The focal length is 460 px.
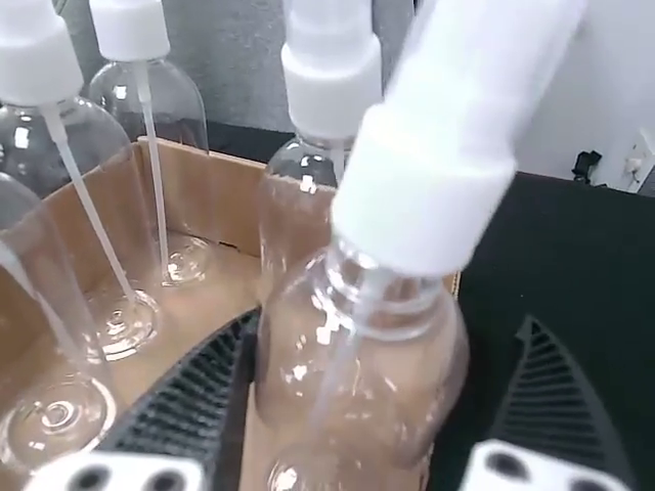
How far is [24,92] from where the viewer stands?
0.129 meters

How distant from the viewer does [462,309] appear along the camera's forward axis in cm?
20.5

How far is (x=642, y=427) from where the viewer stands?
166 millimetres

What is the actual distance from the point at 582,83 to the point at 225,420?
1.537 m

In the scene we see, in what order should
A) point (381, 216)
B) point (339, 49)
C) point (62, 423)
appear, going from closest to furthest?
point (381, 216), point (339, 49), point (62, 423)

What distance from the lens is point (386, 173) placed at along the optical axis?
7.5cm

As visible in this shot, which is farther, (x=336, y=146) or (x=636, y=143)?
(x=636, y=143)

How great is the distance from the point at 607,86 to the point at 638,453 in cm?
139.8

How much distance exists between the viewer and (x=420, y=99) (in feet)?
0.239

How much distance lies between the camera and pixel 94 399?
16.7 cm

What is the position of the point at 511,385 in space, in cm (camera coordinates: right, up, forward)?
(3.9, -3.0, 9.8)

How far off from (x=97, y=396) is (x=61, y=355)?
26mm

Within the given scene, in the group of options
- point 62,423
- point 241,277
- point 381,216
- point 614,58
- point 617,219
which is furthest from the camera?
point 614,58

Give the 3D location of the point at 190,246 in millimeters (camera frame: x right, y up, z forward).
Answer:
(-62, -2, 218)

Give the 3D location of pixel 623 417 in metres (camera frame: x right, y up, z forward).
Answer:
(0.110, -0.064, 0.169)

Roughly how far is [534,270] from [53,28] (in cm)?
21.2

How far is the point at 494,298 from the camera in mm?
210

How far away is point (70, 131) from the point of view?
13.8cm

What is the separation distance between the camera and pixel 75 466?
0.233 feet

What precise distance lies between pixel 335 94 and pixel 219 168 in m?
0.110

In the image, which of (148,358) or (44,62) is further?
(148,358)

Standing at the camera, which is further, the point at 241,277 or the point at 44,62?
the point at 241,277

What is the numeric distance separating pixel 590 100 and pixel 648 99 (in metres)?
0.153
